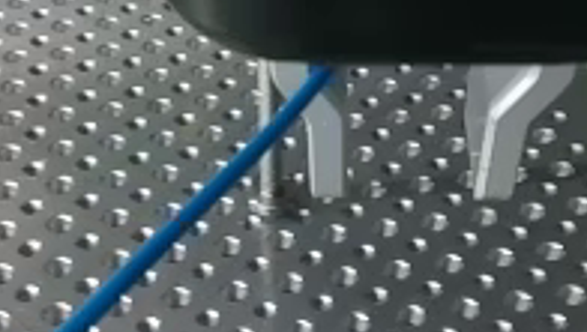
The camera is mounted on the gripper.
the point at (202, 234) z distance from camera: 344 mm
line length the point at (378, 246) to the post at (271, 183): 47 mm
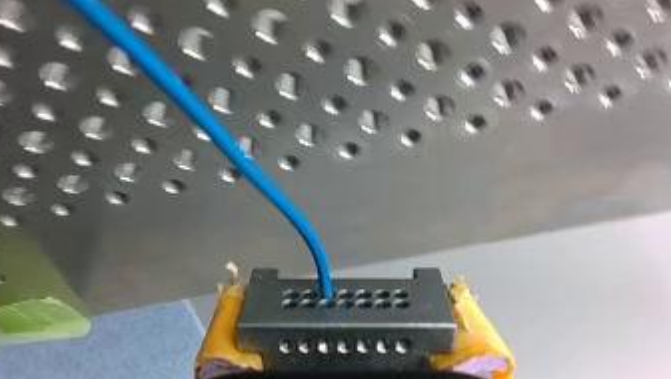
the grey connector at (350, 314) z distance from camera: 115 mm
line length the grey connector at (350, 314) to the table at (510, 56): 95 mm
